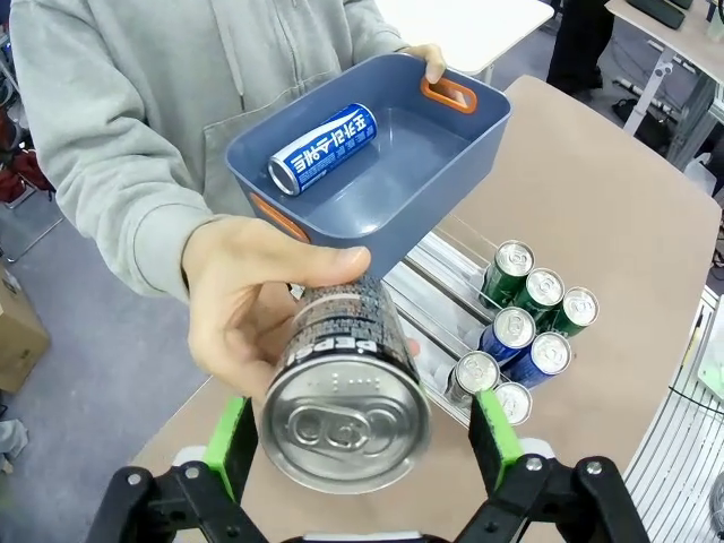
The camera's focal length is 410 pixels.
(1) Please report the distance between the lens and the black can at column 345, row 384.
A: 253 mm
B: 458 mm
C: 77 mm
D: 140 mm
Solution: D: 140 mm
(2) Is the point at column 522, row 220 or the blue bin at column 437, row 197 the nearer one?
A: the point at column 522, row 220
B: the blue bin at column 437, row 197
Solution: B: the blue bin at column 437, row 197
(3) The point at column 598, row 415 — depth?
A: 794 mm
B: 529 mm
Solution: B: 529 mm
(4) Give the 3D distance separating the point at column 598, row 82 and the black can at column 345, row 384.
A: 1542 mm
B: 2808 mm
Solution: B: 2808 mm
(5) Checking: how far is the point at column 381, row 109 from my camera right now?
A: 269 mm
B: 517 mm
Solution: B: 517 mm
